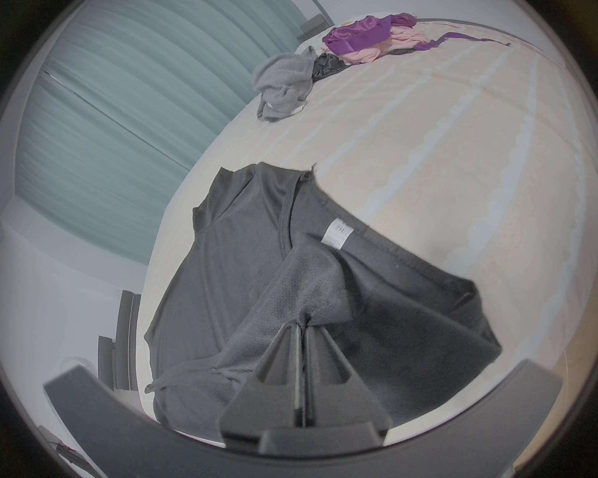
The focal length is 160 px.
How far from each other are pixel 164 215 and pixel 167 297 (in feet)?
3.43

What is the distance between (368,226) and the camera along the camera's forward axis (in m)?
0.12

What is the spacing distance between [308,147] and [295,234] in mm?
134

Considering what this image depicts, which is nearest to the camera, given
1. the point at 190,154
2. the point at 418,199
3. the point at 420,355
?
the point at 420,355

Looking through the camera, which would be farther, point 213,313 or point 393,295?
point 213,313

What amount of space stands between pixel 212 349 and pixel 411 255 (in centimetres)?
21.9

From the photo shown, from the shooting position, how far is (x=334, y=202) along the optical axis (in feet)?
0.45

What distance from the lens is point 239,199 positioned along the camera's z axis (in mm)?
240

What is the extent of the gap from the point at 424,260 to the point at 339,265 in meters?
0.06

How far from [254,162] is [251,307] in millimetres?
255

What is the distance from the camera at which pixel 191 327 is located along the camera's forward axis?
0.654ft

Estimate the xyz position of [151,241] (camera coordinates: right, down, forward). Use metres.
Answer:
(-1.898, 0.038, 1.630)

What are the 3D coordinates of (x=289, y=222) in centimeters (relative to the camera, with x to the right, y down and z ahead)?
(-0.9, -1.6, 16.0)

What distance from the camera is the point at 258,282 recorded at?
0.15m

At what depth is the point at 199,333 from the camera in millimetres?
180

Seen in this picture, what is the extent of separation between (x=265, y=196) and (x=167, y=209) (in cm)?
130.9

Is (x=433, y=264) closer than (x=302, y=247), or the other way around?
(x=433, y=264)

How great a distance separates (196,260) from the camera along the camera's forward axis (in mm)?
256

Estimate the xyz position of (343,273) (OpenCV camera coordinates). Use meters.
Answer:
(0.030, 0.023, 0.104)

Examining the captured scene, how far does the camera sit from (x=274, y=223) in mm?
169

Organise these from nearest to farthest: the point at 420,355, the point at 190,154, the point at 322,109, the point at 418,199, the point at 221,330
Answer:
1. the point at 420,355
2. the point at 418,199
3. the point at 221,330
4. the point at 322,109
5. the point at 190,154

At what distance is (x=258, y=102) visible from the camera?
0.62 metres
